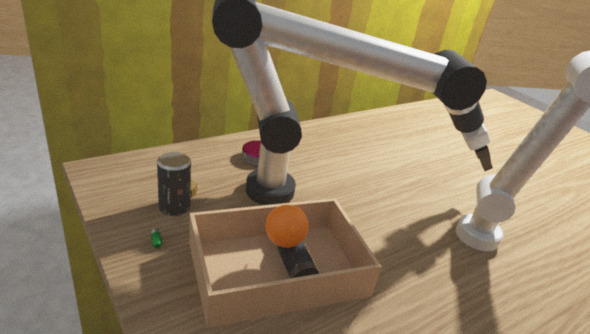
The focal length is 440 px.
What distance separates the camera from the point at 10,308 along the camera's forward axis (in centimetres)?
171.6

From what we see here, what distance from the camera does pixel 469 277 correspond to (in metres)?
0.876

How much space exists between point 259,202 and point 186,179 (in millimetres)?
182

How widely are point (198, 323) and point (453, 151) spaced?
0.959 m

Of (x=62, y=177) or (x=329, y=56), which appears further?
(x=62, y=177)

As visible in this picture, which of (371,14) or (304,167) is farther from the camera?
(371,14)

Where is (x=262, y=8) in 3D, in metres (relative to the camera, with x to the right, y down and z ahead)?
(-0.058, -0.285, 0.782)

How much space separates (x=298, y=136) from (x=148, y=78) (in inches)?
20.36

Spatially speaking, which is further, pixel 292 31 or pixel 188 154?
pixel 188 154

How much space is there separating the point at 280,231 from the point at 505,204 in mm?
473

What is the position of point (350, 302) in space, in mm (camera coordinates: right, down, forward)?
(99, 242, 780)

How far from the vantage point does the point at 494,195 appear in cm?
88.7

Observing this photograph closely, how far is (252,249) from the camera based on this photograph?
0.856 meters

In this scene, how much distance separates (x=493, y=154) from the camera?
4.486 ft

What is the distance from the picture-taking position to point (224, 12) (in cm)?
75.1

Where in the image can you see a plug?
(156, 239)

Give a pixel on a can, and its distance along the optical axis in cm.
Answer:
(174, 183), 86.2 cm

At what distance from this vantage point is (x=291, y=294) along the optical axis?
0.720 metres

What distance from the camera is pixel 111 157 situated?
41.80 inches
